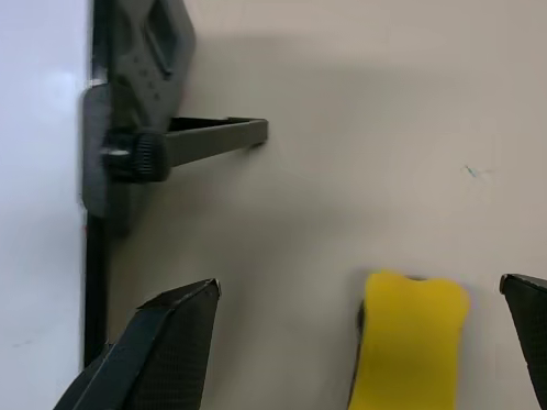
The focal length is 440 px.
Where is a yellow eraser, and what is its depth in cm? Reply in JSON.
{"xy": [405, 384], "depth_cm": 15.3}
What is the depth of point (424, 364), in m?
0.154
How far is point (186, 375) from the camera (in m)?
0.079
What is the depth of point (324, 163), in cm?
20.1
